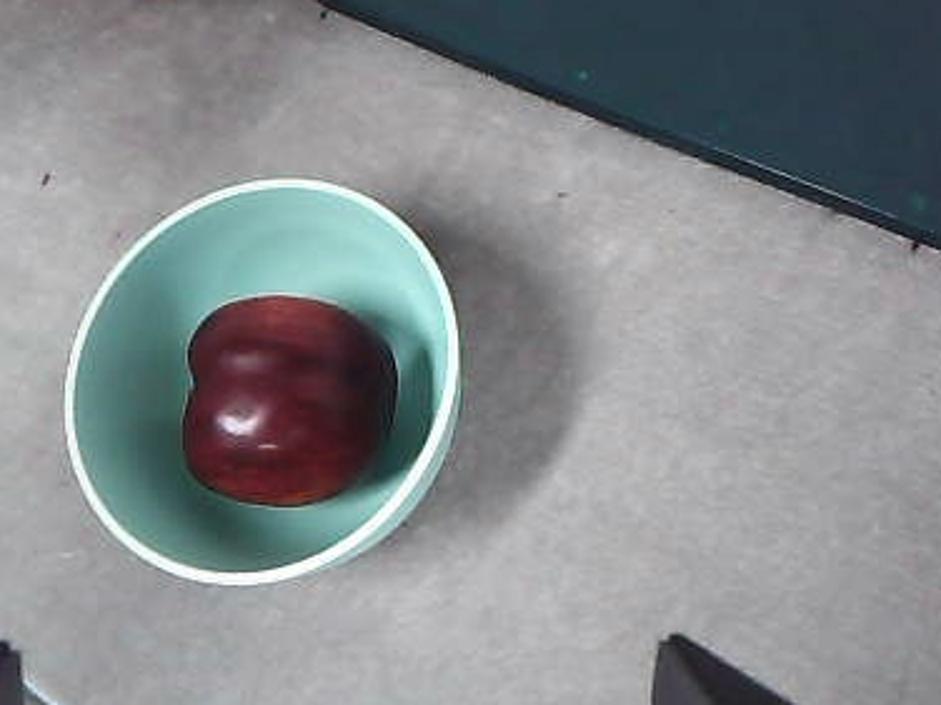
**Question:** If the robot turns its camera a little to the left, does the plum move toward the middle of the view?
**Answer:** yes

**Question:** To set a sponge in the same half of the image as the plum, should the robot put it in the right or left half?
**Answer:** left

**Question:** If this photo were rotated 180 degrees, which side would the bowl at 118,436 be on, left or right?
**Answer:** right

